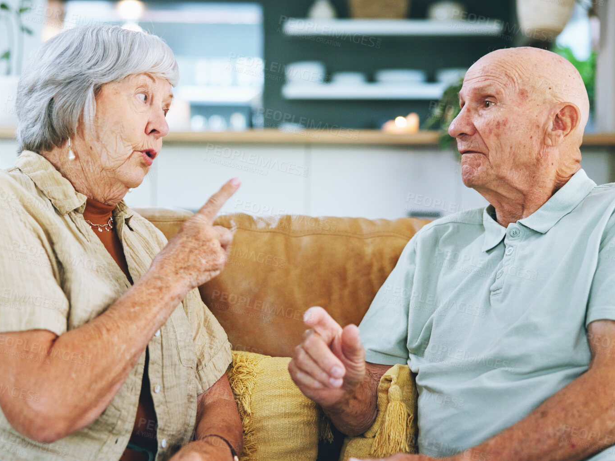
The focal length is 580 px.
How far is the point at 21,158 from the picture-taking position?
3.54 ft

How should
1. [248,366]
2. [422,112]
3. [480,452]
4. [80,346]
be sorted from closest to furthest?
[80,346]
[480,452]
[248,366]
[422,112]

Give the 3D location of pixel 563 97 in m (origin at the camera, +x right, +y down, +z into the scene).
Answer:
(0.51, -0.26, 1.18)

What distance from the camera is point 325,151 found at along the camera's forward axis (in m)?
3.04

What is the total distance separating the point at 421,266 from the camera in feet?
4.25

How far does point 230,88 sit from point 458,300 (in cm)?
436

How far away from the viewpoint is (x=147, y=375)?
3.48 feet

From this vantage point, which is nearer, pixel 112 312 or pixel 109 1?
pixel 112 312

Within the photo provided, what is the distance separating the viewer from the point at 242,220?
1521mm

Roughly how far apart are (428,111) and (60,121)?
417 centimetres

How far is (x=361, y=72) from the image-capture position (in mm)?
5126

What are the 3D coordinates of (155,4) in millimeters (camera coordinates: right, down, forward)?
(-1326, -1976, 5024)

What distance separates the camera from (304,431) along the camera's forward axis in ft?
4.03

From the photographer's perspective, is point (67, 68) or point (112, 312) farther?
point (67, 68)

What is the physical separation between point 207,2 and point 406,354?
4467mm

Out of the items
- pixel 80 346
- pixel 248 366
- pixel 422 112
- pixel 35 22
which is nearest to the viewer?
pixel 80 346

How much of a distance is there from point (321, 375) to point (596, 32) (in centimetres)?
298

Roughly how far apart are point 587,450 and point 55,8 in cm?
499

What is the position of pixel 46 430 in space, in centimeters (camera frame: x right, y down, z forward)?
(-36, 28, 78)

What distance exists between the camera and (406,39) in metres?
5.06

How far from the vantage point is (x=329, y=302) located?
143 centimetres

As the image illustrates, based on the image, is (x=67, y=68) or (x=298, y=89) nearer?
(x=67, y=68)

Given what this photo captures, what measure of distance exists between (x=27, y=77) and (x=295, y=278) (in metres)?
0.74
